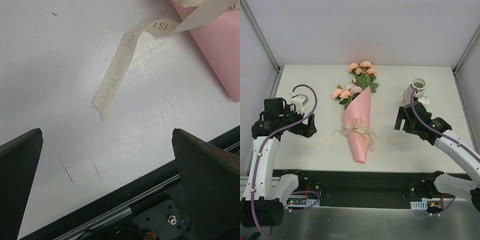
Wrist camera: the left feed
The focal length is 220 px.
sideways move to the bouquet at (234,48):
16.5 centimetres to the right
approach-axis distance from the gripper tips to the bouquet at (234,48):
16.0 centimetres
